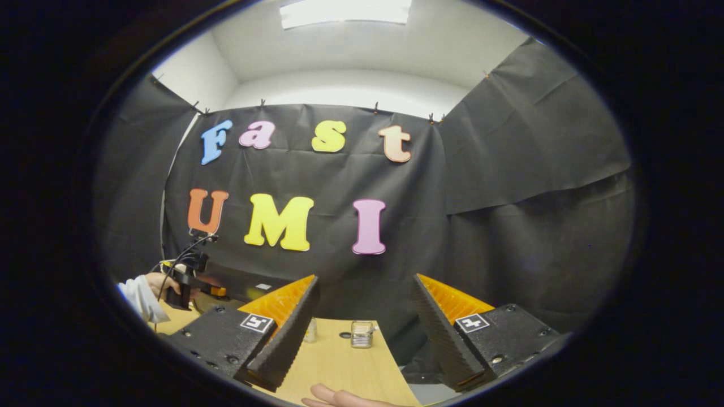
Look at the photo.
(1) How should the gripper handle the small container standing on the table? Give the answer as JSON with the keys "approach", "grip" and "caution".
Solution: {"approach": "Move in slowly with the jaws open, one on each side of the container", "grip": "Close gently on its sides and keep it upright", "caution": "Wait until the nearby hand is clear, and don't squeeze hard, as it may be breakable"}
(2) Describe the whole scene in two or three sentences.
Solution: A fisheye view shows two dark gripper jaws with orange inner parts pointing over a light wood table with a small clear or silvery container on it. Behind the table, black cloth hangs around the room, with colourful letters on it reading "Fast UMI". A hand shows at the bottom edge, and another hand at the left is by a black device.
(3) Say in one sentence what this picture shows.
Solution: It shows a wide-angle view past a gripper's two jaws towards a table and a black cloth backdrop decorated with colourful letters.
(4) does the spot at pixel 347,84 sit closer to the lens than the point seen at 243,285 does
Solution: Nope
